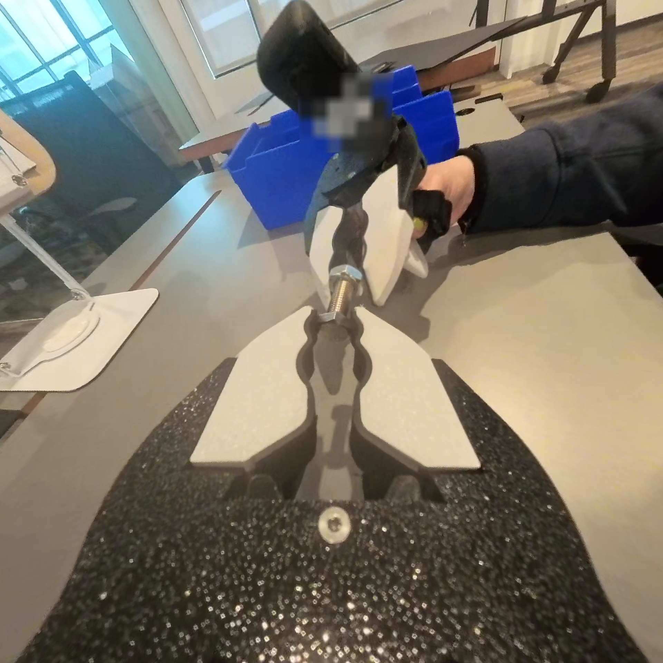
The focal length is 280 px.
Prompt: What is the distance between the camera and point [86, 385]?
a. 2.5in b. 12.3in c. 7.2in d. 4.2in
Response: b

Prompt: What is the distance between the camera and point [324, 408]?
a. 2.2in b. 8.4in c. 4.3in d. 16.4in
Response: b

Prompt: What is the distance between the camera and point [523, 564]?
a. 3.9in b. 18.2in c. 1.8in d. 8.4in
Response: c

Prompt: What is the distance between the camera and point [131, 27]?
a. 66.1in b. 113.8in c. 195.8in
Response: b

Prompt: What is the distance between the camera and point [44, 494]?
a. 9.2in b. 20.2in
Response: a

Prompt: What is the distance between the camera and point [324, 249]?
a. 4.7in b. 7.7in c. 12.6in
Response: b

